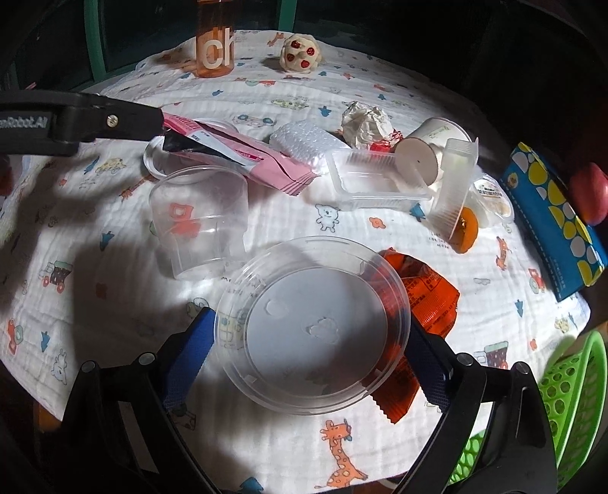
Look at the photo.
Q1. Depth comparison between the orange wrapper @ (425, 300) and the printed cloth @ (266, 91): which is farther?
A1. the printed cloth

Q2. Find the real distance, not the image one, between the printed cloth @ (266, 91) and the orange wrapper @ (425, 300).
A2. 337 millimeters

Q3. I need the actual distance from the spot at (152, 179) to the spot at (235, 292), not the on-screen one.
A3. 145 millimeters

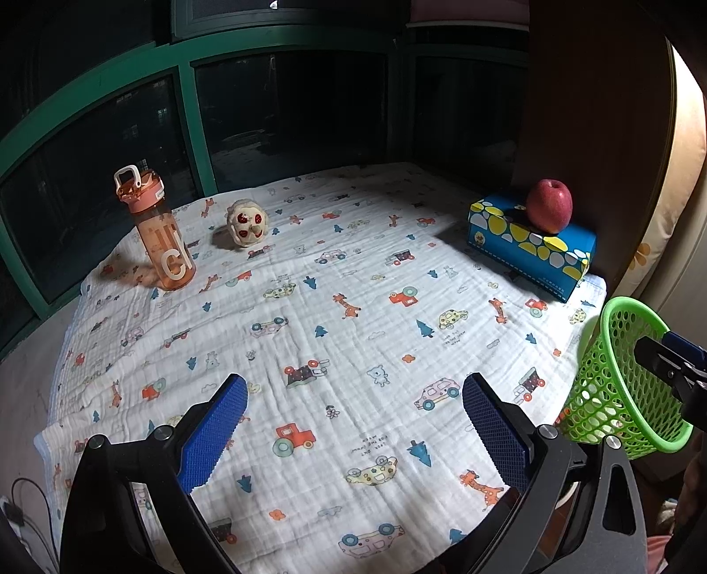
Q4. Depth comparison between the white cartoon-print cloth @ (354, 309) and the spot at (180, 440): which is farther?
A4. the white cartoon-print cloth @ (354, 309)

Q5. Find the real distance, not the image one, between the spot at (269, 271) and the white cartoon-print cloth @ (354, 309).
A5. 162 millimeters

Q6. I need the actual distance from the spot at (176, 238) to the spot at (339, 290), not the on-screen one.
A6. 290 millimeters

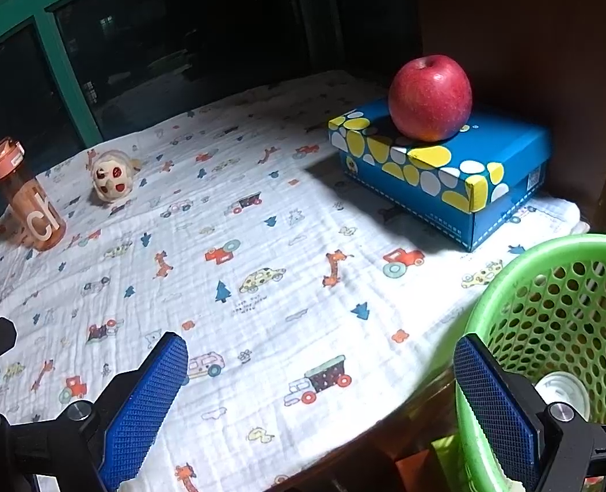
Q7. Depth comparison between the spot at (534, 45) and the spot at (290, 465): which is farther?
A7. the spot at (534, 45)

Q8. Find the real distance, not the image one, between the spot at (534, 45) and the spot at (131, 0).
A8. 752 millimeters

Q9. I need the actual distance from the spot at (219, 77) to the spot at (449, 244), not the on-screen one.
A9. 680 millimeters

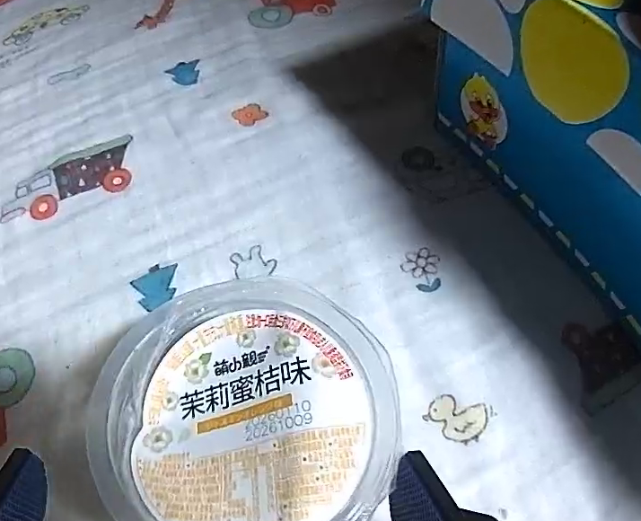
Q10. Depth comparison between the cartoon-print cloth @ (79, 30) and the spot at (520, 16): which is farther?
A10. the cartoon-print cloth @ (79, 30)

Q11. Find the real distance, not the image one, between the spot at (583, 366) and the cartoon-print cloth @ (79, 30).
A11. 277 millimeters

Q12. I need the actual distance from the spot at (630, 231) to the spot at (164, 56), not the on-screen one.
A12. 206 millimeters

